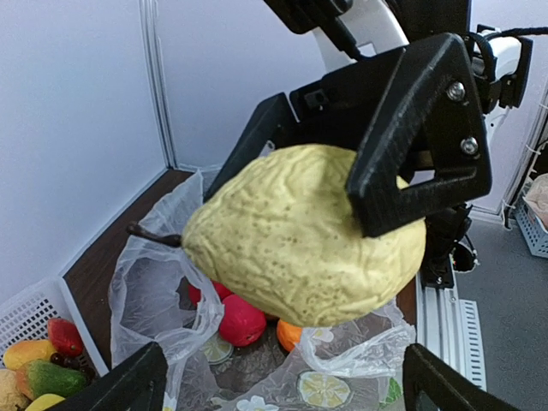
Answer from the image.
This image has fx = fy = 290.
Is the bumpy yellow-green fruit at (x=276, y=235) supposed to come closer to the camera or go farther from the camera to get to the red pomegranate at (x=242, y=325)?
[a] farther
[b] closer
a
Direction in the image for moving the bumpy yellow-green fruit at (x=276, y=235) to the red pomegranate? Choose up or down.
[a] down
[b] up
a
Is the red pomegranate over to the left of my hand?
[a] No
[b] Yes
b
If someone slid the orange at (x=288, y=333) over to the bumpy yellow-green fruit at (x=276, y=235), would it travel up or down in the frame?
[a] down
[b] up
b
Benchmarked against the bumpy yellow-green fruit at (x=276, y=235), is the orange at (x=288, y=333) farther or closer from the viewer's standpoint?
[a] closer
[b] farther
b
